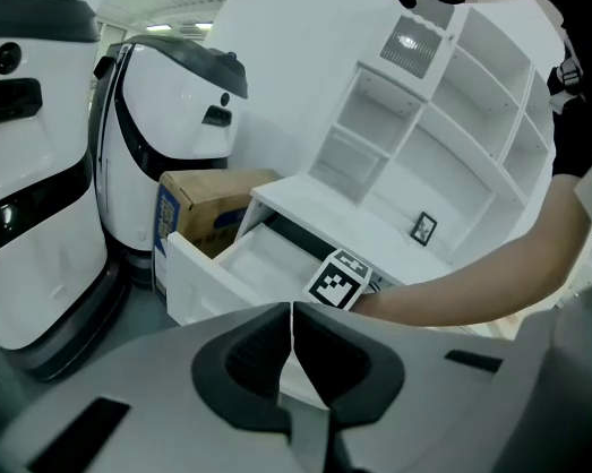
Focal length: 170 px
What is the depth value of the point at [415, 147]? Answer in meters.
0.705m
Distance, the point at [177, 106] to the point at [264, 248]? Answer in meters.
0.548m
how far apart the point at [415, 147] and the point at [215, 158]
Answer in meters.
1.008m
